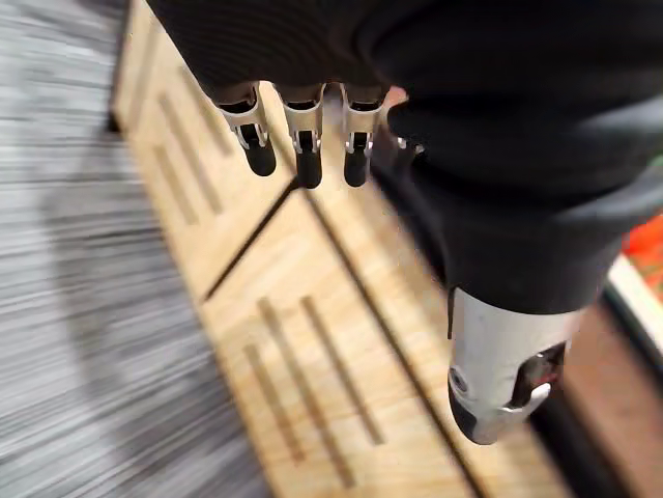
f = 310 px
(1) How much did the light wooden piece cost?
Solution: The photo can't tell me that.
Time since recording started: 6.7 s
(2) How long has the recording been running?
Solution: 6.7 seconds
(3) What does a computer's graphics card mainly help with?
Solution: Rendering images and video
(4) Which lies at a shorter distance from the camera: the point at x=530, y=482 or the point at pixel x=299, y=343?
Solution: The point at x=530, y=482.
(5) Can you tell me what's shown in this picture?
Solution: A black robotic hand with silver and black fingertips reaches over a light wooden surface with dark slots, beside a blurry grey streaked area.
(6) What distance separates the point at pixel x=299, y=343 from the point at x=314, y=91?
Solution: 15.2 in.
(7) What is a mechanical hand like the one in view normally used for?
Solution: It is normally used for grasping and handling objects.
